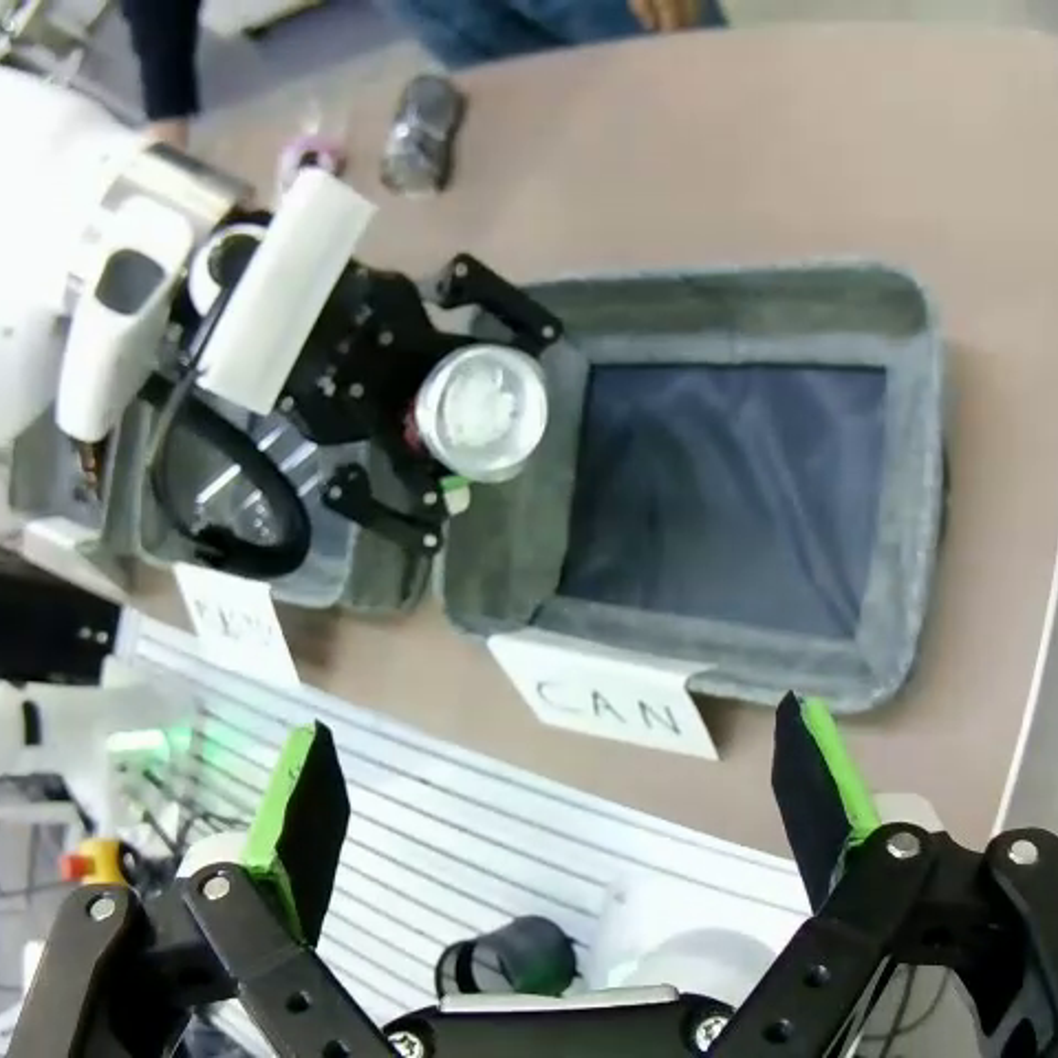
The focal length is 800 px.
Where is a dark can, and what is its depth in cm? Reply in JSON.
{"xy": [417, 128], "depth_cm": 64.7}
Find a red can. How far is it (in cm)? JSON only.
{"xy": [481, 408], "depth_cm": 29.6}
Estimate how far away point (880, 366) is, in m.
0.45
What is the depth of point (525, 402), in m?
0.30
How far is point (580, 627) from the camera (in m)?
0.53
